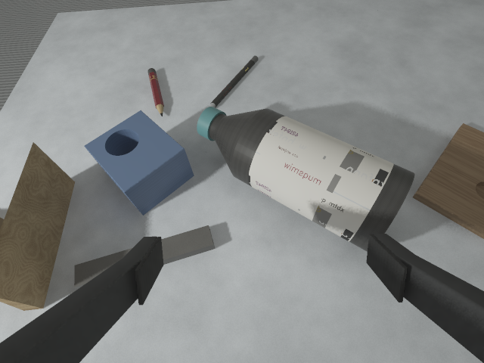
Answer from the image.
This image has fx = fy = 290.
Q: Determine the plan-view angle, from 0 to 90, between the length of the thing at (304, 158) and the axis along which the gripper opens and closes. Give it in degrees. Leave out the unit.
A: 35
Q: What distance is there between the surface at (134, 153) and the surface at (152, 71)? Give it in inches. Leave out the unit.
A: 6.4
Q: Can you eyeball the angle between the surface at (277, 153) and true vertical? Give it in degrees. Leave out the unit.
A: 60
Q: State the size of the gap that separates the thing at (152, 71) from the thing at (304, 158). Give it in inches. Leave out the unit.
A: 2.8
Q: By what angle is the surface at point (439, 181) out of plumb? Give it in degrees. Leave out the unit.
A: 90
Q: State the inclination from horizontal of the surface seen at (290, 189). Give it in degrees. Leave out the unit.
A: 65
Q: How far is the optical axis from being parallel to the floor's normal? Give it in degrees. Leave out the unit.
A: 32
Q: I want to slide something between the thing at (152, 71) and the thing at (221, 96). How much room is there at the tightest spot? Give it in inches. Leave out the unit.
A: 2.0
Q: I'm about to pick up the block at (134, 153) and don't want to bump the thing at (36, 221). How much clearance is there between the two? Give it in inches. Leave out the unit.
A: 1.2
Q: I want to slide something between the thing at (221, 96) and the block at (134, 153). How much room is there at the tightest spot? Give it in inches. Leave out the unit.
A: 2.6
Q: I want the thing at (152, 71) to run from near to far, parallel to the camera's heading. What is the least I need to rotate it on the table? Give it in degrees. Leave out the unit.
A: 13
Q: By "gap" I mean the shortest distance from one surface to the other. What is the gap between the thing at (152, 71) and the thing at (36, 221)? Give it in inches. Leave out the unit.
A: 4.5
